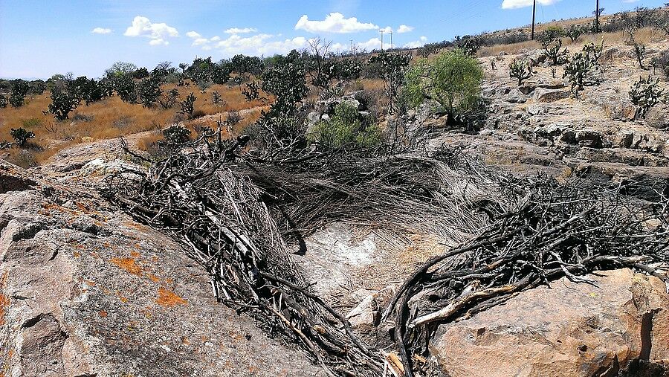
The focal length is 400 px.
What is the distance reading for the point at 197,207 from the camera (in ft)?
10.8

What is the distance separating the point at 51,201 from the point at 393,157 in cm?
385

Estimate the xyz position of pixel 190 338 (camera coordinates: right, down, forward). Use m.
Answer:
(-0.71, 0.74, 1.96)

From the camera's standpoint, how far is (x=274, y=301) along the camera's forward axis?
2.51 meters

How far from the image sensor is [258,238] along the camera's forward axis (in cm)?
311

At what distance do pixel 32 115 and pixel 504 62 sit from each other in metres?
24.7

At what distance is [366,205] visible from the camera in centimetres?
486

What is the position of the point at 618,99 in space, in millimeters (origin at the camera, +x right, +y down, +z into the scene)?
(7377, -2314, 10336)

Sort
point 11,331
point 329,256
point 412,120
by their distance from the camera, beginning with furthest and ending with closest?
point 412,120
point 329,256
point 11,331

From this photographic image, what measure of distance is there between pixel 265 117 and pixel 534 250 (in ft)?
42.7

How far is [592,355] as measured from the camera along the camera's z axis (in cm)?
203

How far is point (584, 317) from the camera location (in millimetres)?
2176

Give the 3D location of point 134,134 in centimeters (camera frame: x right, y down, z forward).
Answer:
(-904, -242, 1798)

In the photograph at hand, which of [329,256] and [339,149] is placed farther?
[339,149]

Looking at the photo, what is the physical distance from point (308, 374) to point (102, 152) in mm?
15232

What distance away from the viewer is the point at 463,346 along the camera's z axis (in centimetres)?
218

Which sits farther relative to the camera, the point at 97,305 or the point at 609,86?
the point at 609,86

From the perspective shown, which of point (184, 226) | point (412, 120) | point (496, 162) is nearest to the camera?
point (184, 226)

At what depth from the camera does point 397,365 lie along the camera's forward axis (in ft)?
7.11

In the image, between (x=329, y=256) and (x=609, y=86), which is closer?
(x=329, y=256)

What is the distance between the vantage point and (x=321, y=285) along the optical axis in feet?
11.9

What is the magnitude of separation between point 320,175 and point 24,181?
9.62ft

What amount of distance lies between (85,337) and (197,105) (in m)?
22.9
